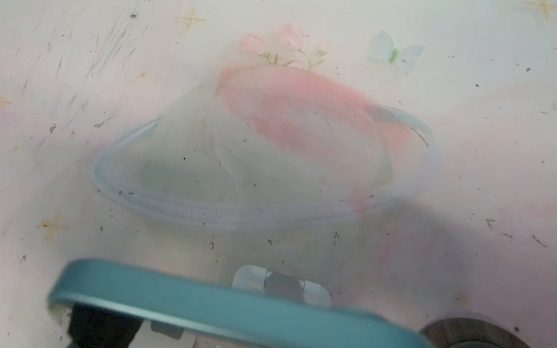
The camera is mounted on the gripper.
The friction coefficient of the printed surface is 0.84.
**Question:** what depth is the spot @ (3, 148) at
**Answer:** 256mm

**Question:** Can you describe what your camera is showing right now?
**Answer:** A pale, scuffed surface printed with a ringed planet, flowers, a butterfly and small gold stars, with a blurry teal object along the bottom edge.

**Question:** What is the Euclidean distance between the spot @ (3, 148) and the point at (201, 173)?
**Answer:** 184mm

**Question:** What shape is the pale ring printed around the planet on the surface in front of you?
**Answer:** A flattened oval

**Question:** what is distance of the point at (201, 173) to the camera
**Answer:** 263mm

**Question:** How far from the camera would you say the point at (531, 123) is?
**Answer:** 300mm

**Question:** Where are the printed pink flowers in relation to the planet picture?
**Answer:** The pink flowers are at the top of the planet.

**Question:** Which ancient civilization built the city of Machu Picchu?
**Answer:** The Inca

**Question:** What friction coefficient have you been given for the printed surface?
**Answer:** 0.84

